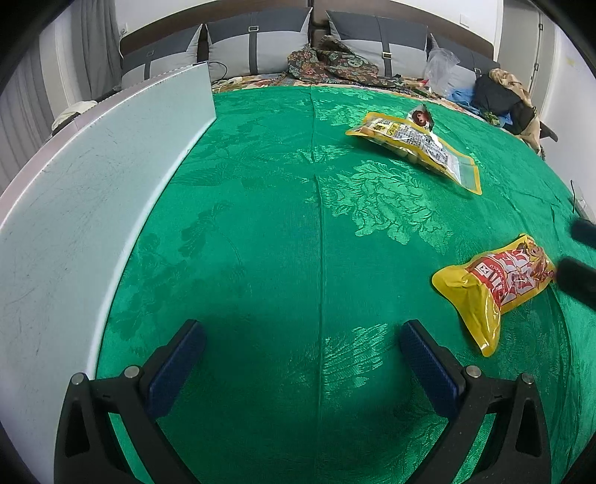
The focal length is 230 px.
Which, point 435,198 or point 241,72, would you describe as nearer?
point 435,198

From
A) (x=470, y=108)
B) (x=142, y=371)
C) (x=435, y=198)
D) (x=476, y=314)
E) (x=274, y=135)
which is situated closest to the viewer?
(x=142, y=371)

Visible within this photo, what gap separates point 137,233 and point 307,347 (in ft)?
0.509

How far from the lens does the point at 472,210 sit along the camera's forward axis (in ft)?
0.556

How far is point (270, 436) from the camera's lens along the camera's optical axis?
0.264 feet

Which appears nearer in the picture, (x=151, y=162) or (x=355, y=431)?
(x=355, y=431)

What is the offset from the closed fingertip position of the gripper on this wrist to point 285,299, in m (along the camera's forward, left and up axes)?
(-0.007, 0.008, 0.011)

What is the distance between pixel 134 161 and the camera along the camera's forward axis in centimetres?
13.5

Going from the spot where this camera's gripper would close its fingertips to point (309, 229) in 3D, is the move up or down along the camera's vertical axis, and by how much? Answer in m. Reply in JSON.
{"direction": "up", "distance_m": 0.052}

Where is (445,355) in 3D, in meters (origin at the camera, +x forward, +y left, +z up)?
(0.072, -0.058, -0.040)

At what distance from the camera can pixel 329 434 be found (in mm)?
81

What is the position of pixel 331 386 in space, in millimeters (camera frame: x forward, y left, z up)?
(96, -15, -62)

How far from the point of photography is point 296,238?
148 millimetres

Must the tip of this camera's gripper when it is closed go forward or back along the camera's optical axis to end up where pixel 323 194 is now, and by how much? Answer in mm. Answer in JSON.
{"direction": "forward", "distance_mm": 44}

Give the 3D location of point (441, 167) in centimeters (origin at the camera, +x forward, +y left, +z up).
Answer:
(18.2, -13.8, 8.7)

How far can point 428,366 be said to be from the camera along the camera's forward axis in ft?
0.249

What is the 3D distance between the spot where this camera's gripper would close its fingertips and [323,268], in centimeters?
3.1

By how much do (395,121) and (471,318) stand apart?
0.215 m

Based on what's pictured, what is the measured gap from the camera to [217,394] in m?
0.092

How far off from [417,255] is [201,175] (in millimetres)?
198

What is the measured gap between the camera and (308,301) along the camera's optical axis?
0.401 ft

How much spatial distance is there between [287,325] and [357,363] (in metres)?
0.041

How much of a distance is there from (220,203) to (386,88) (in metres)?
0.939

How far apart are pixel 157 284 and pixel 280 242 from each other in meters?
0.086

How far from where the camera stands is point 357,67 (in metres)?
0.755

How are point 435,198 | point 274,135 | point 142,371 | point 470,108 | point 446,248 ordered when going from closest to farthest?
point 142,371 → point 446,248 → point 435,198 → point 274,135 → point 470,108

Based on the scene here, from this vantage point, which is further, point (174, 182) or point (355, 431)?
point (174, 182)
